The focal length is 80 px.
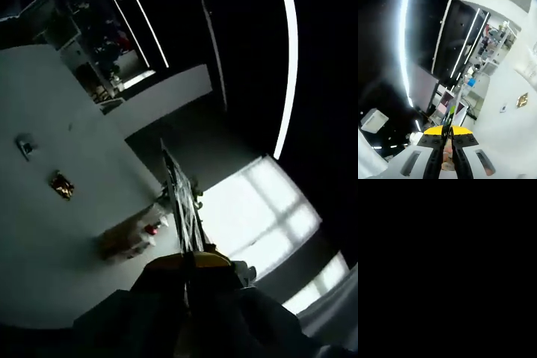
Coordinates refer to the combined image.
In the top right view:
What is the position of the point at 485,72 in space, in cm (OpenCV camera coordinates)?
(99.4, -45.9, 196.0)

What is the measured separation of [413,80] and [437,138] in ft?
2.606

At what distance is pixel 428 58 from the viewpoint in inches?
113.40

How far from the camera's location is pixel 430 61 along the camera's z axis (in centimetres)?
311.2

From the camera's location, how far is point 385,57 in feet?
4.744

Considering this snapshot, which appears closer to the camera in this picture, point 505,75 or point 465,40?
point 505,75

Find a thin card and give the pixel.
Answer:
[449,115]

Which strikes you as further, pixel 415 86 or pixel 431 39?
pixel 431 39

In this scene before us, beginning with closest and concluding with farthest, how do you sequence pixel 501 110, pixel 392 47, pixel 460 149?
pixel 460 149 < pixel 501 110 < pixel 392 47

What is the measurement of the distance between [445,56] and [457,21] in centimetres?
183.4

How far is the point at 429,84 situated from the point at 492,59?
227.8 cm

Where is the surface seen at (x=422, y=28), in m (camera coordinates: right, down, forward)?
(-0.706, -1.758, 1.795)

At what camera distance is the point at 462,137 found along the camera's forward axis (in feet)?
0.256

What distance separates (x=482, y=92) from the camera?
271.8cm

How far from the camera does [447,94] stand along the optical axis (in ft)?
2.392

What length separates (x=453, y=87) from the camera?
5354 mm

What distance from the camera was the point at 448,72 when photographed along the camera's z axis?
4918mm

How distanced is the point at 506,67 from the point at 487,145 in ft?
2.326
